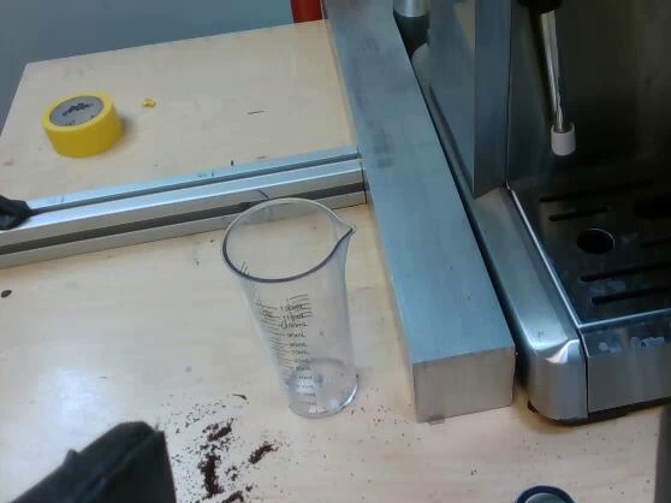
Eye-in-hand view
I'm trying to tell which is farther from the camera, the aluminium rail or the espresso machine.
the aluminium rail
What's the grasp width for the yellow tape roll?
approximately 0.056 m
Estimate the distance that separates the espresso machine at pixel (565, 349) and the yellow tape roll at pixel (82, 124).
approximately 0.423 m
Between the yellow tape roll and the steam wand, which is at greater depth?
the yellow tape roll
